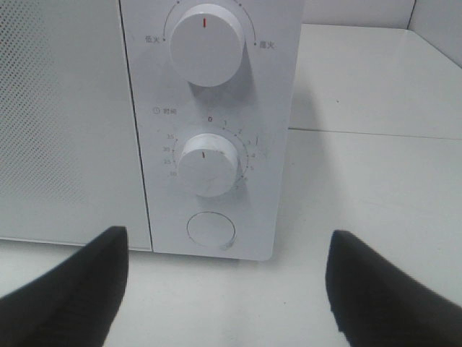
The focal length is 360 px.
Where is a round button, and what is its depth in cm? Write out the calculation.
Pixel: (207, 39)
Endpoints: (170, 39), (243, 51)
Apparent size = √((243 − 170)² + (51 − 39)²) = 74 px
True size ≈ 3.6 cm
Distance from the camera = focal length × true size ÷ apparent size = 360 × 3.6 ÷ 74 = 17.5 cm
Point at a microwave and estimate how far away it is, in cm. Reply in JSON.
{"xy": [145, 108], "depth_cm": 21.5}
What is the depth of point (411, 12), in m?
0.890
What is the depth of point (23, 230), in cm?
27.9
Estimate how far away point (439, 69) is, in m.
0.653
